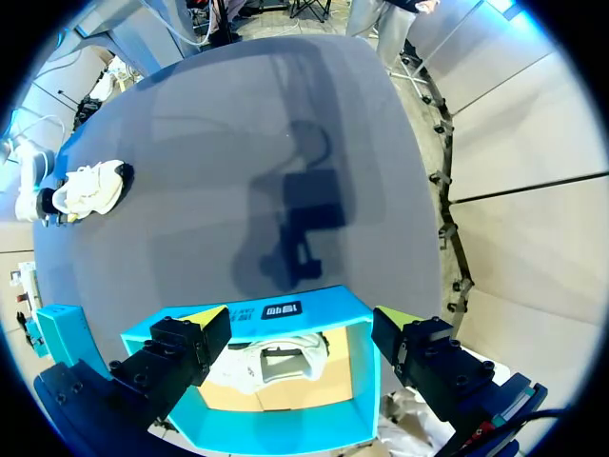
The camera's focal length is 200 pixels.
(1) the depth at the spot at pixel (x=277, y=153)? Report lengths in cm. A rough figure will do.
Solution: 34 centimetres
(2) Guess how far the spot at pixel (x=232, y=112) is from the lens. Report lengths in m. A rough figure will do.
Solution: 0.34 metres
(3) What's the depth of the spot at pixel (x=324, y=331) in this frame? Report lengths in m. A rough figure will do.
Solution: 0.34 metres
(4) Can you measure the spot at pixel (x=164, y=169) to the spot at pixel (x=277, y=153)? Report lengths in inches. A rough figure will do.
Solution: 9 inches
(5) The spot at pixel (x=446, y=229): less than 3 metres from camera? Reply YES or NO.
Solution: YES
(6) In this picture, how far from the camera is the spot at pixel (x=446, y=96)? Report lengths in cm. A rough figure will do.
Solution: 105 centimetres
